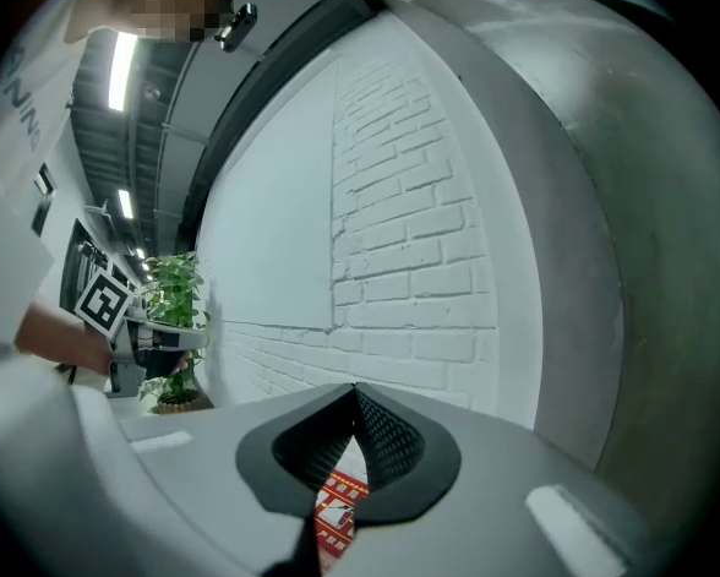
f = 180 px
The camera sees the spot at pixel (x=192, y=271) at a depth of 110.9 centimeters.
Of the spot at pixel (x=494, y=219) and the spot at pixel (x=246, y=183), the one nearer the lens is the spot at pixel (x=494, y=219).
Depth comparison of the spot at pixel (x=227, y=227) and the spot at pixel (x=369, y=276): the farther is the spot at pixel (x=227, y=227).
